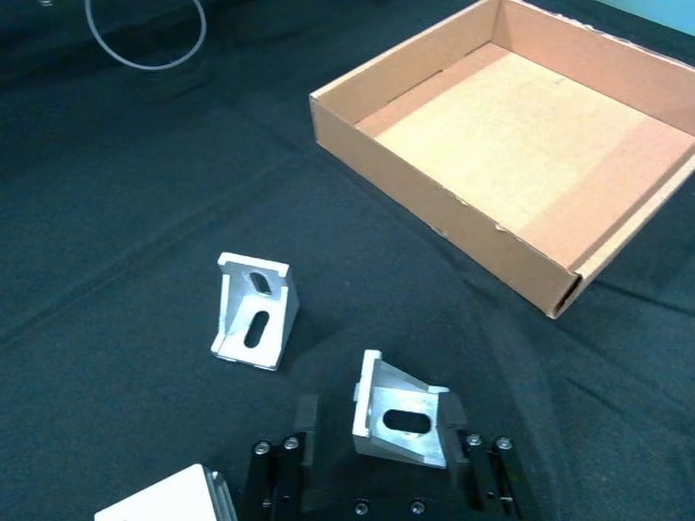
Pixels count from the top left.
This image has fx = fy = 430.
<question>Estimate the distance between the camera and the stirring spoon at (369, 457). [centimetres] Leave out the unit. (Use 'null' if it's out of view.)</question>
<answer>null</answer>
